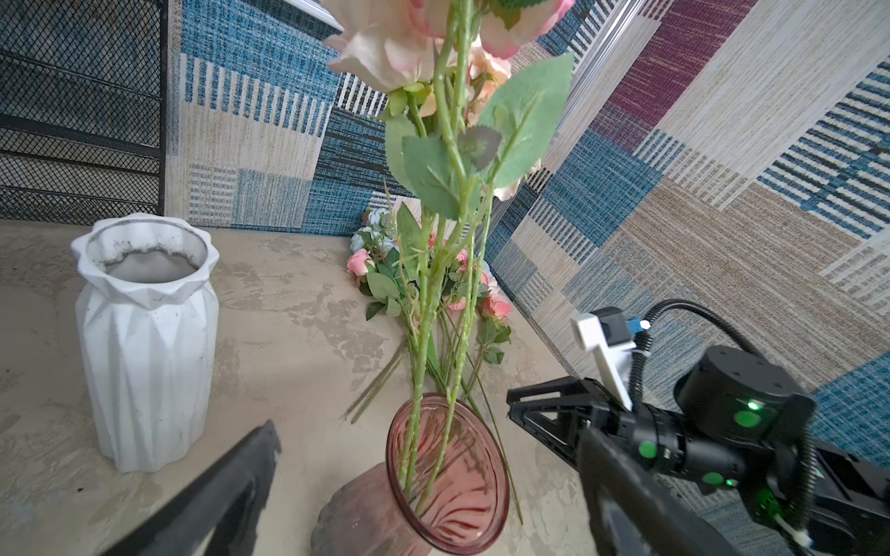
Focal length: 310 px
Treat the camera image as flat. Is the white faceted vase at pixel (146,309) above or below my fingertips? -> Above.
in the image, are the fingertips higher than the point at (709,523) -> Yes.
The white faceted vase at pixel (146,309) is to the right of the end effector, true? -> No.
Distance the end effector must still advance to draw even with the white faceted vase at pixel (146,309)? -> 4 inches.
